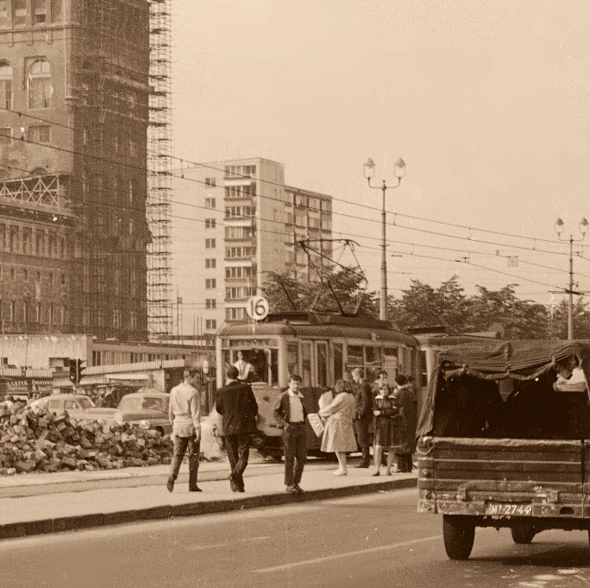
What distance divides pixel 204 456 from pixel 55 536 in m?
17.9

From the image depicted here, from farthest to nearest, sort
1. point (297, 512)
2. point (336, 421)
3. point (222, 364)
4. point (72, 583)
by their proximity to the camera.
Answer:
point (222, 364)
point (336, 421)
point (297, 512)
point (72, 583)

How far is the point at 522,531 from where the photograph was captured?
596 inches

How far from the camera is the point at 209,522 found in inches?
704

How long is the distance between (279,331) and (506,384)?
18456 mm

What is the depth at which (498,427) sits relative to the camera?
49.3ft

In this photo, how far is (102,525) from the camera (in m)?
17.5

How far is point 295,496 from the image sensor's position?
21683 mm

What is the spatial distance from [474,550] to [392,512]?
490cm

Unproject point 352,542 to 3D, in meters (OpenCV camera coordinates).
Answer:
(0.57, 2.49, 15.23)

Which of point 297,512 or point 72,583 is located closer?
point 72,583

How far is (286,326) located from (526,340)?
19.3 meters

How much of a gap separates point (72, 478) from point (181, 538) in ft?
37.0

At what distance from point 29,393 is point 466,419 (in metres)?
63.5

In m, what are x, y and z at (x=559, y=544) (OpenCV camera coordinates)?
(2.66, 2.52, 15.34)

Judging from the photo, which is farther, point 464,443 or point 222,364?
point 222,364

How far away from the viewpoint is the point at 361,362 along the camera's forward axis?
35.0 meters

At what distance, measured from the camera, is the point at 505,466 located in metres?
13.3

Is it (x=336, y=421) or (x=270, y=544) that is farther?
(x=336, y=421)

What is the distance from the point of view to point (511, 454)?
43.9 ft

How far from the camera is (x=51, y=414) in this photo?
32020mm

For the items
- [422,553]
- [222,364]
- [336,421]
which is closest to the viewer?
[422,553]

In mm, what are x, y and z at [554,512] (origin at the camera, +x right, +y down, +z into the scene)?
(2220, 1870, 13056)
